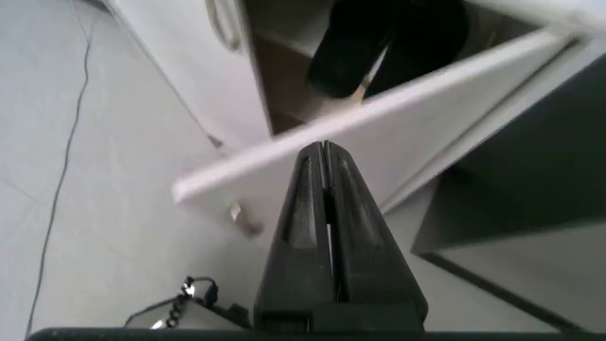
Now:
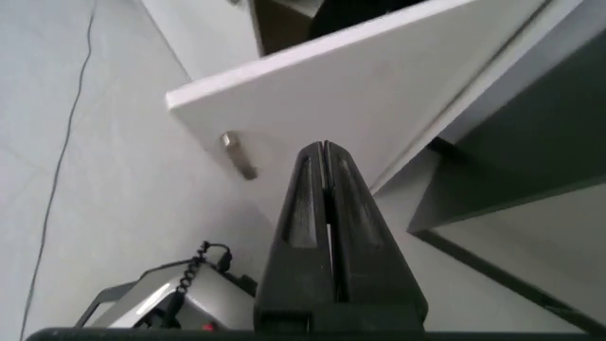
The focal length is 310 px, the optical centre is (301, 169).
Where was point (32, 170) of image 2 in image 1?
[30, 200]
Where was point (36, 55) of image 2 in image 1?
[33, 84]
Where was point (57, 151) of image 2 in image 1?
[55, 180]
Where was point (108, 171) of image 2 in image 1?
[107, 200]
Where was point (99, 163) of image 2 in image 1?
[98, 191]
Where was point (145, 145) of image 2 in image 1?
[143, 172]
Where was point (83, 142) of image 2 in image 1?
[81, 170]
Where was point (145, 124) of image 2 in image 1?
[143, 151]
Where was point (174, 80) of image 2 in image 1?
[171, 105]
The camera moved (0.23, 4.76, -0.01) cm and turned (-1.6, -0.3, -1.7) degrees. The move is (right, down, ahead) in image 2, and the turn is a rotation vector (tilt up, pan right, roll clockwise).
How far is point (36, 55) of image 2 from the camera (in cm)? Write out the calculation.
Match in image 1: (33, 84)
Lens distortion: small
Corrected for the turn = (33, 84) rotated by (1.6, 0.3, 1.7) degrees = (36, 67)
Shift in y = 67 - 55 = 12 px
Pixels from centre = 67 - 169 = -102 px
Depth = (focal length * move down - pixels from centre * move ahead) / shift = (310 * 4.76 - (-102) * (-0.01)) / 12 = (1475.6 - 1.02) / 12 = 1474.58 / 12 = 122.9 cm
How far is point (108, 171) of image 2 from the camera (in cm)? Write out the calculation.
Match in image 1: (107, 200)
Lens distortion: small
Corrected for the turn = (107, 200) rotated by (1.6, 0.3, 1.7) degrees = (109, 185)
Shift in y = 185 - 171 = 14 px
Pixels from centre = 185 - 169 = 16 px
Depth = (focal length * move down - pixels from centre * move ahead) / shift = (310 * 4.76 - 16 * (-0.01)) / 14 = (1475.6 - (-0.16)) / 14 = 1475.76 / 14 = 105.4 cm
